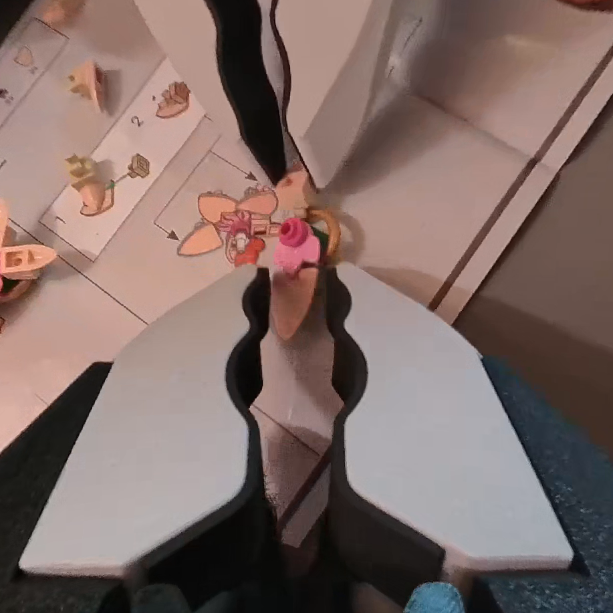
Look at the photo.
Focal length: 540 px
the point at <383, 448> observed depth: 7.8 cm
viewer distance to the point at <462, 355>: 9.6 cm
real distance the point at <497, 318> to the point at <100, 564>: 11.2 cm
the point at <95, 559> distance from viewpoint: 6.4 cm
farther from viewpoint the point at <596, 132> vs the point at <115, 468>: The point at <596, 132>
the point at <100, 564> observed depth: 6.3 cm
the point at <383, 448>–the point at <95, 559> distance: 4.0 cm
